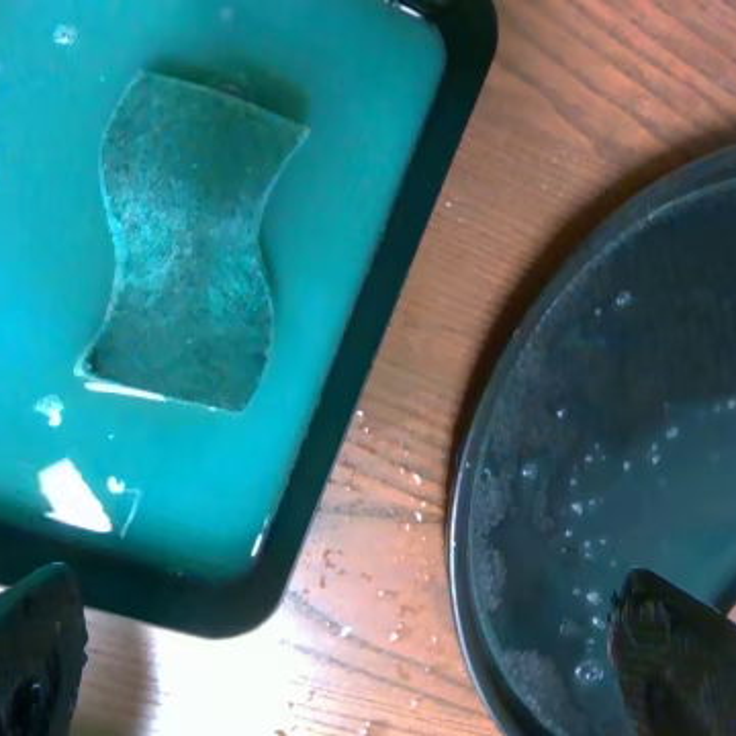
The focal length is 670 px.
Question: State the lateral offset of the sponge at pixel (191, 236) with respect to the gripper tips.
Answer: left by 5.9 cm

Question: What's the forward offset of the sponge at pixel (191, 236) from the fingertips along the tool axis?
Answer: 17.6 cm

